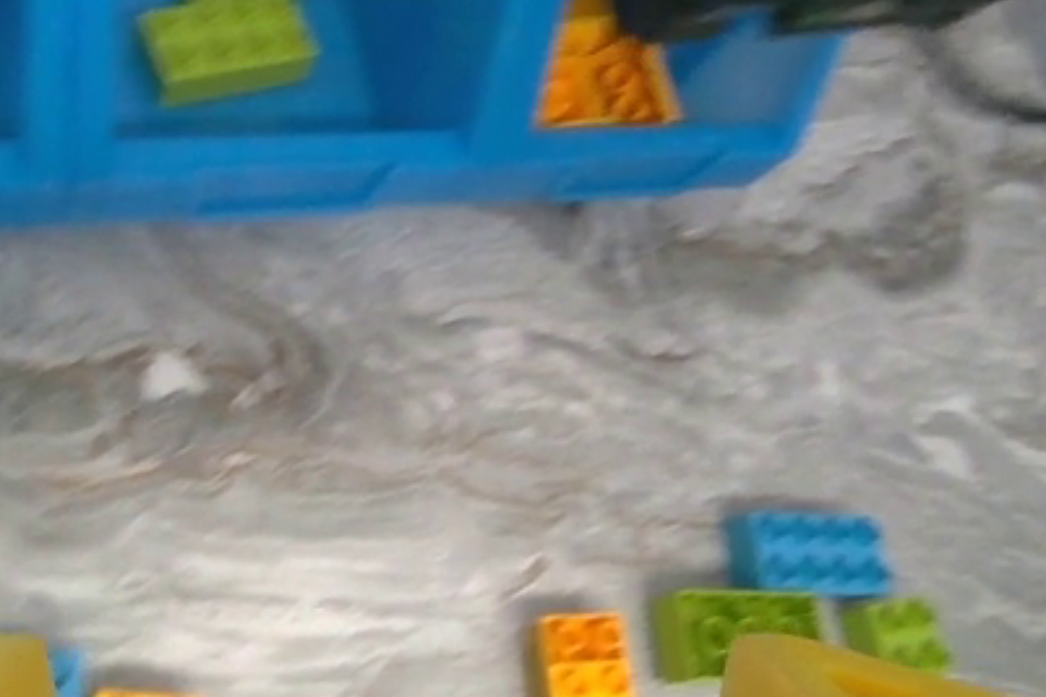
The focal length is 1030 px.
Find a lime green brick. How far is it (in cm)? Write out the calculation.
Position in the image: (212, 50)
Edges: (153, 60), (310, 34)
Size in the image = √((310 − 153)² + (60 − 34)²) = 159 px
True size ≈ 6.4 cm
Depth = focal length × true size / size in the image = 1030 × 6.4 / 159 = 41.5 cm
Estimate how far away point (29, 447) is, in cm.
33.1
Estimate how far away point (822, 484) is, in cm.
44.3
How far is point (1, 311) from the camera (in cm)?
34.6
